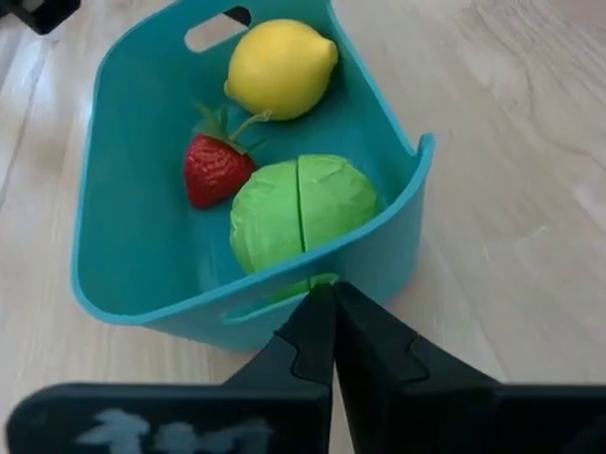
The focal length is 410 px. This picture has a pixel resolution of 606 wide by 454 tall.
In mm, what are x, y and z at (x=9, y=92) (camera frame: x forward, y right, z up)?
(349, -259, 119)

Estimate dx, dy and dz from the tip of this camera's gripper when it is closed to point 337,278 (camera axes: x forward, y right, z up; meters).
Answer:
(-0.002, 0.002, 0.005)

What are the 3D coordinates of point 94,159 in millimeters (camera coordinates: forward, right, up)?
(149, -78, 25)

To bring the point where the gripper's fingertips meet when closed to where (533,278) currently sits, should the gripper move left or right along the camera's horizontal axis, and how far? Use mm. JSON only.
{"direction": "right", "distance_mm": 66}

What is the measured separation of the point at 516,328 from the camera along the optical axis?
0.125 metres

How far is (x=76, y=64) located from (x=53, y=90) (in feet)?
0.096

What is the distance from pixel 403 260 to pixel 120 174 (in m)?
0.113

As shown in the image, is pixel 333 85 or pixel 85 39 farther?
pixel 85 39

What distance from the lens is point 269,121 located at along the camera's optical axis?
0.209 metres

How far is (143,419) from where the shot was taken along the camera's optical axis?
0.112 ft

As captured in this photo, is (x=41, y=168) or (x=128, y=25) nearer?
(x=41, y=168)

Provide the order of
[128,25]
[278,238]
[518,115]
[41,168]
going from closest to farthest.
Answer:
[278,238]
[518,115]
[41,168]
[128,25]

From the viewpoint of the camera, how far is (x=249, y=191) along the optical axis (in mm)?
140

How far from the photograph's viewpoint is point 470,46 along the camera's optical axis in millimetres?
194

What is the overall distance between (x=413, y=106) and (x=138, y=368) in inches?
6.43

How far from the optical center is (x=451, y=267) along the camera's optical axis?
0.142 m

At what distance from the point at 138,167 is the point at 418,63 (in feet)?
0.460

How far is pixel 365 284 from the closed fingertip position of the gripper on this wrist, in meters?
0.014

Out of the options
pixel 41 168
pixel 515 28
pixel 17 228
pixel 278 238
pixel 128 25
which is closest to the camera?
pixel 278 238

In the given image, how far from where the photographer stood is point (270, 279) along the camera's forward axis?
0.324ft

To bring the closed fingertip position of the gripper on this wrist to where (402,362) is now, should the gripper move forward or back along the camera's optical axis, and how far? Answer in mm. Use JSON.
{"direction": "back", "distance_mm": 46}

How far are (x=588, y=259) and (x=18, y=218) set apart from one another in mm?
289

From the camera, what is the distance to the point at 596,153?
0.479 feet

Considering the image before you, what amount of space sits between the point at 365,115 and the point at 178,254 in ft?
0.316

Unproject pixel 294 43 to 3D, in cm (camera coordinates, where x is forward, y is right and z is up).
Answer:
(17.3, -0.4, 7.8)

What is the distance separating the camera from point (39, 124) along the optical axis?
29.9cm

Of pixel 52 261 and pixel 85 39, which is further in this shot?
pixel 85 39
